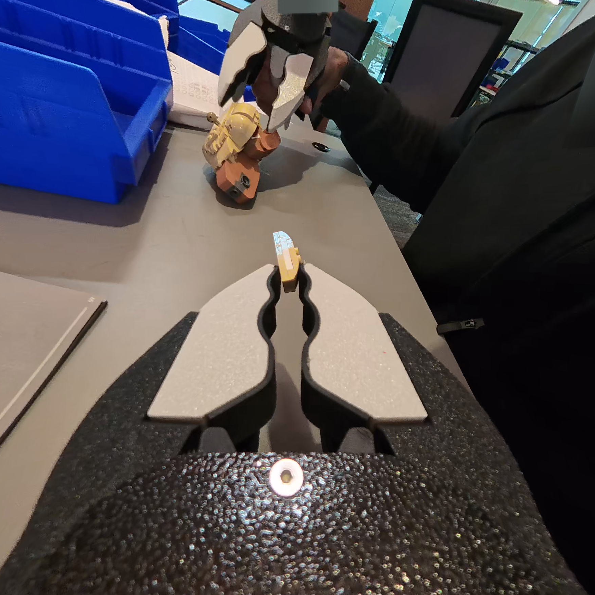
- What's farther from the viewpoint: the spot at pixel x=231, y=380 or the grey table at x=141, y=247?
= grey table at x=141, y=247
- Say which is more distant from the camera: the spot at pixel x=393, y=161 or the grey booklet at x=17, y=335.
= spot at pixel x=393, y=161
- Is the spot at pixel x=282, y=136 set back farther from the camera than the spot at pixel x=250, y=424?
= Yep.
- In this picture, how far from the camera is the spot at pixel x=567, y=538 (mm)? No need to be exact. Digits only.
= 177
